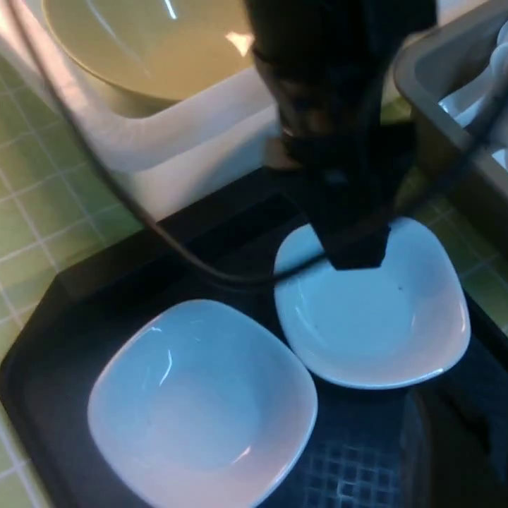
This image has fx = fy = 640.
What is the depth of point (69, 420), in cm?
41.3
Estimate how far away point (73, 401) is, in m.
0.419
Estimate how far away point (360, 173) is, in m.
0.262
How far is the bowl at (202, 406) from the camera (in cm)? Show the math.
True size ≈ 12.8 cm
Edges: (128, 341), (278, 483)
Size in pixels = √((278 - 128)² + (483 - 341)²) = 207 px
Distance from the camera = focal length · true size / size in pixels = 640 · 12.8 / 207 = 39.6 cm
